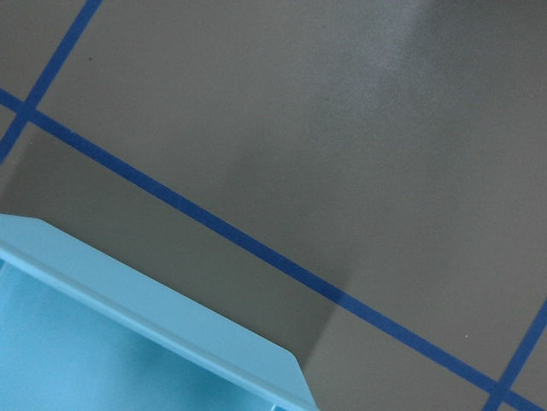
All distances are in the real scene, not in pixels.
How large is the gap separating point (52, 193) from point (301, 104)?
0.195m

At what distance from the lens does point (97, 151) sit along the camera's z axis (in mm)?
290

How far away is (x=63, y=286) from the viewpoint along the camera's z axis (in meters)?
0.187

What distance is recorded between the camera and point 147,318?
0.656 feet

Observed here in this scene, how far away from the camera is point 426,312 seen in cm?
28.7

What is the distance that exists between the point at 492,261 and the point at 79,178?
0.309 meters

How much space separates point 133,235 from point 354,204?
16.3 cm

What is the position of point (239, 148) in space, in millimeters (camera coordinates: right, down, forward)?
(-25, -41, 290)

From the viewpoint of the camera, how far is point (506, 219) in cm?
28.8

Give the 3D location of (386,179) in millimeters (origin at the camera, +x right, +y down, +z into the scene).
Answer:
(83, -18, 289)

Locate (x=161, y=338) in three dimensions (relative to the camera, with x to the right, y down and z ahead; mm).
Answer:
(-53, 63, 186)

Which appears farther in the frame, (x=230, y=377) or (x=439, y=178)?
(x=439, y=178)

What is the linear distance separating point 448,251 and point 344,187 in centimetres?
8.9

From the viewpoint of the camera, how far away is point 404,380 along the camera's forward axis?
0.939 ft

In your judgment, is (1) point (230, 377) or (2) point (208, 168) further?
(2) point (208, 168)

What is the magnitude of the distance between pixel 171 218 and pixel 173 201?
0.041ft

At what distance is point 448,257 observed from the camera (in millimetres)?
288

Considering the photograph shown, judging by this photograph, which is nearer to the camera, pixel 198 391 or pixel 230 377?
pixel 230 377

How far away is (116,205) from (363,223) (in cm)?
18.1

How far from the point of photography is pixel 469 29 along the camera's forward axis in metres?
0.291

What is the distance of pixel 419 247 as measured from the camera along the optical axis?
0.944ft
